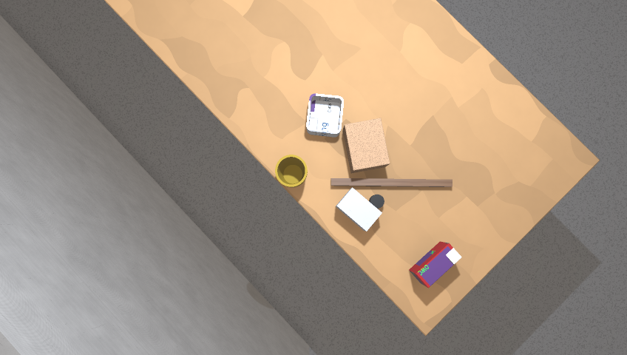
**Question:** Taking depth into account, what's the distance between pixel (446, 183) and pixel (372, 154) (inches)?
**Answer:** 6.6 inches

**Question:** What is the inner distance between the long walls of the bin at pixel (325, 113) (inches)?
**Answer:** 2.3 inches

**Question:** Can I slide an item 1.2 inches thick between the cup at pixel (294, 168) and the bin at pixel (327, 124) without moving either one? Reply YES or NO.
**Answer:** YES

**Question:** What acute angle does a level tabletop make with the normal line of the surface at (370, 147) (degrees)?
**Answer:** 90 degrees

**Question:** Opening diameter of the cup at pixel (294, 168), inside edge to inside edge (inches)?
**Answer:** 2.1 inches

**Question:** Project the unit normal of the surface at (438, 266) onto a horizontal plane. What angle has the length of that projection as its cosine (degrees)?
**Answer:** 90 degrees

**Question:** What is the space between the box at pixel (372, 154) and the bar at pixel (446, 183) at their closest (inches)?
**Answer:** 0.4 inches

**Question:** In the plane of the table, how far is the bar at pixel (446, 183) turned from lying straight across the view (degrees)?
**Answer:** 1 degree

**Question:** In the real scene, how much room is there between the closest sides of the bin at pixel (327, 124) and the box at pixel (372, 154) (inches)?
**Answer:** 0.2 inches

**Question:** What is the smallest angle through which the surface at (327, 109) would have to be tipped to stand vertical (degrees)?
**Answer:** 90 degrees

